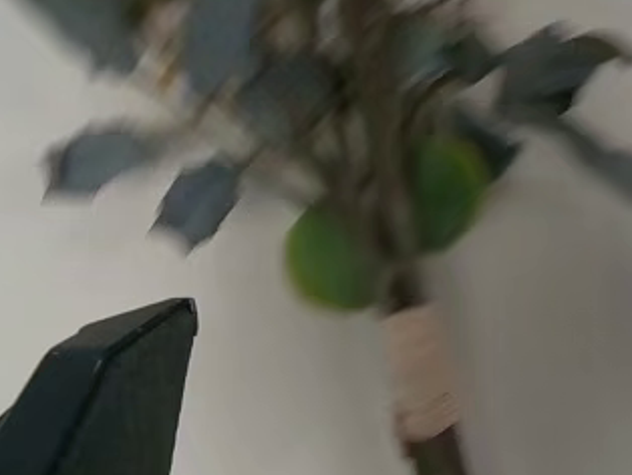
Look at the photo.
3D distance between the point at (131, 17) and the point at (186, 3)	23 millimetres
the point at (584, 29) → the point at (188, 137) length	108 millimetres
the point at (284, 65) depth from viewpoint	173 millimetres
